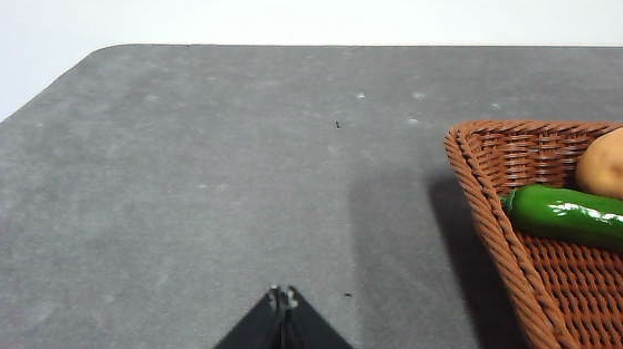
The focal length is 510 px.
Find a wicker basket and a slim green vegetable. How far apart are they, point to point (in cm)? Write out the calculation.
Wicker basket: pixel (568, 289), depth ~ 28.8 cm
Slim green vegetable: pixel (548, 212), depth ~ 31.4 cm
Difference across the image ~ 4.3 cm
Depth difference = 31.4 - 28.8 = 2.6 cm
Total distance = sqrt(difference across the image**2 + depth difference**2) = sqrt(4.3**2 + 2.6**2) = 5.0 cm
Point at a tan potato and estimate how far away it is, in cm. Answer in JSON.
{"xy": [603, 173], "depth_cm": 31.7}
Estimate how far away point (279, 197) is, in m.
0.40
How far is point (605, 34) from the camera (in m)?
0.72
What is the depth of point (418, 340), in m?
0.27
